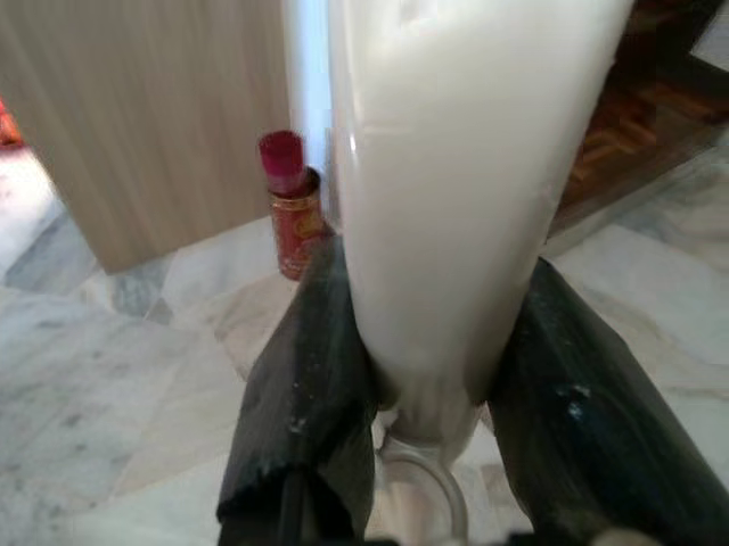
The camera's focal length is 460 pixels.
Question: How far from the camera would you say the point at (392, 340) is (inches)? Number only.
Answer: 2.4

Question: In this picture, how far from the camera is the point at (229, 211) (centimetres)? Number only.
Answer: 105.2

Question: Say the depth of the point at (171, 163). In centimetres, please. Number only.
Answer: 88.8

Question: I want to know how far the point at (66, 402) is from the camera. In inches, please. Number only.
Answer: 32.7

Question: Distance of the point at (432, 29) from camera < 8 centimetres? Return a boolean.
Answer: true

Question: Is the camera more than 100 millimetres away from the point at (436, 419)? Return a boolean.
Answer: false

